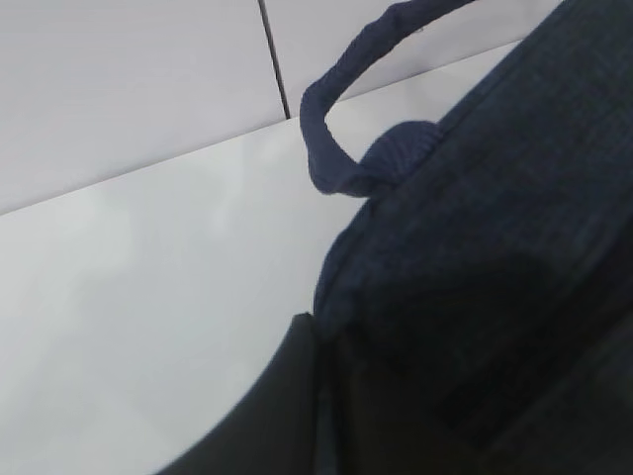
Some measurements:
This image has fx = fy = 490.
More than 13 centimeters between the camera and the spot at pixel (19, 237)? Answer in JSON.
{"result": true}
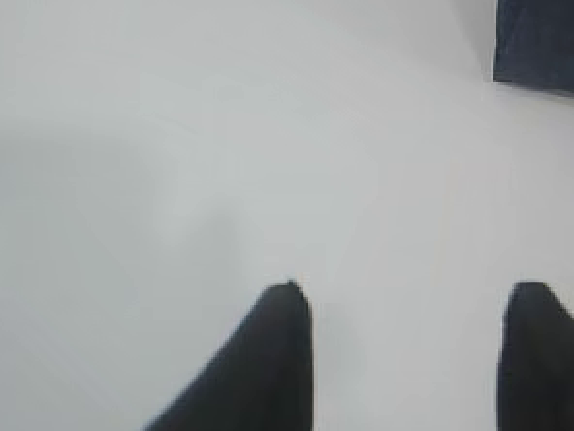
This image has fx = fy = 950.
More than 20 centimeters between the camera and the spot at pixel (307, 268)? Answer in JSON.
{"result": true}
